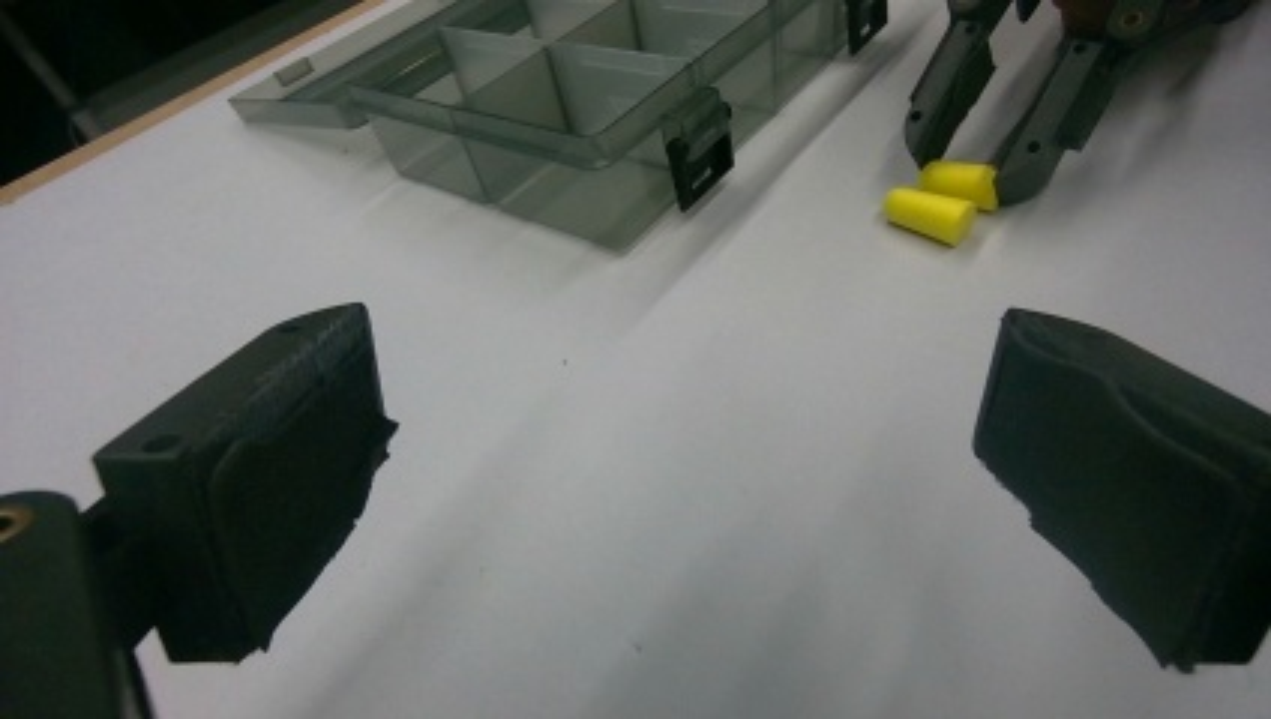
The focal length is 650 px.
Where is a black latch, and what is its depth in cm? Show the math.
Location: (693, 127)
Edges: (694, 95), (702, 193)
Size in pixels = √((702 - 694)² + (193 - 95)²) = 98 px
Real size ≈ 3.1 cm
Depth = focal length · real size / size in pixels = 650 · 3.1 / 98 = 20.6 cm
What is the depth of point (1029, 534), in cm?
12.7
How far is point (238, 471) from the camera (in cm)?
6.2
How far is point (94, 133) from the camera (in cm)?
131.8
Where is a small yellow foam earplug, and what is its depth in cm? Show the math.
Location: (927, 214)
Edges: (885, 198), (968, 226)
Size in pixels = √((968 - 885)² + (226 - 198)²) = 88 px
Real size ≈ 2.4 cm
Depth = focal length · real size / size in pixels = 650 · 2.4 / 88 = 17.7 cm
